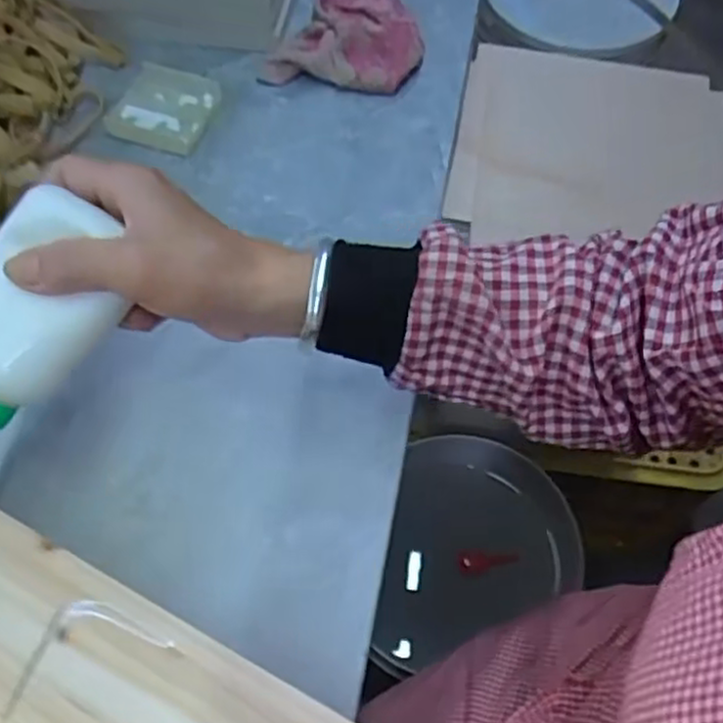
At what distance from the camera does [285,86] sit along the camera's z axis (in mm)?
609

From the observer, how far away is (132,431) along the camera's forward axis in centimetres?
45.5

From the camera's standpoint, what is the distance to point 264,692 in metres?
0.296

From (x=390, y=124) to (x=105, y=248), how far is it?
0.318 m

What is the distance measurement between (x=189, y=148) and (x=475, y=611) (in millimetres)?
905

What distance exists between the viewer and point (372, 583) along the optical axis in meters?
0.409

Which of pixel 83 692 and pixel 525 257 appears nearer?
pixel 83 692

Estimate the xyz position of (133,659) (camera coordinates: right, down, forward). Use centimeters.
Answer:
(-9.7, 12.7, 30.3)

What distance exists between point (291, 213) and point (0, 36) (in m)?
0.266

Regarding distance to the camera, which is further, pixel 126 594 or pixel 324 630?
pixel 324 630

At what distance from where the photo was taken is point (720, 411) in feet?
1.087

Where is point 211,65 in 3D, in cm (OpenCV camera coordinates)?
(-12.6, -24.8, 63.1)

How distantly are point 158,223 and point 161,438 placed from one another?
159 mm

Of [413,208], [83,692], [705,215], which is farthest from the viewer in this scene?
[413,208]

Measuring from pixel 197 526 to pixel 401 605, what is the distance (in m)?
0.859

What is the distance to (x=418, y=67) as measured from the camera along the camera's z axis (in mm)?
607

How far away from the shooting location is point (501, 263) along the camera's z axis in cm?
37.2

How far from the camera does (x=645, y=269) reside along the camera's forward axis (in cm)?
34.6

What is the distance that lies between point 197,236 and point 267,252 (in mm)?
35

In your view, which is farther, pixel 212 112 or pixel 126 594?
pixel 212 112

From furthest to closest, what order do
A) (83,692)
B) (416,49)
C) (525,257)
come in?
(416,49) → (525,257) → (83,692)

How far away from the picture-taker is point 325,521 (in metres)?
0.429

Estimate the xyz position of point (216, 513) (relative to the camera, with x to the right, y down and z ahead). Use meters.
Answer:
(-0.087, 0.092, 0.436)
